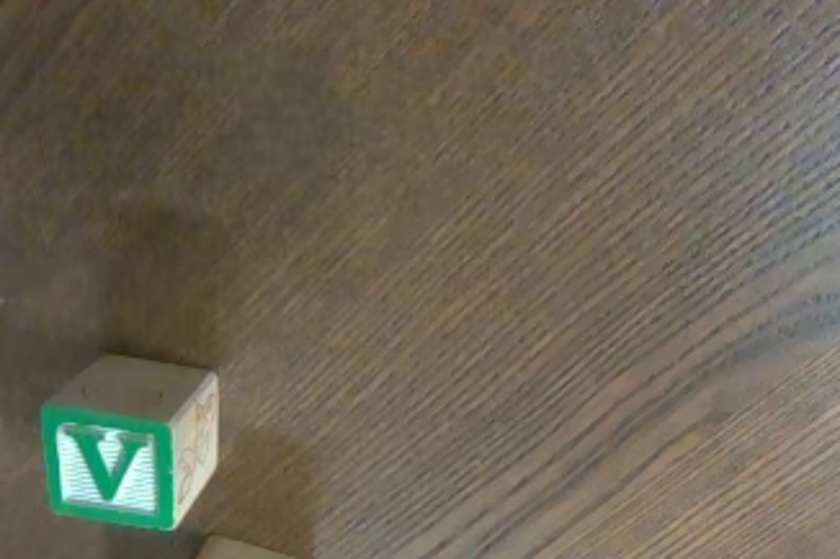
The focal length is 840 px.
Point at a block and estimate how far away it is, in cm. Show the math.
Pixel: (132, 416)
Edges: (117, 521), (141, 360)
Size in pixels = √((141 − 117)² + (521 − 360)²) = 163 px
True size ≈ 4.0 cm
Distance from the camera = focal length × true size / size in pixels = 840 × 4.0 / 163 = 20.6 cm
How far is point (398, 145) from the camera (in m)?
0.19
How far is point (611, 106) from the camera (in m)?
0.18
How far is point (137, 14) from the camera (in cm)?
17.8
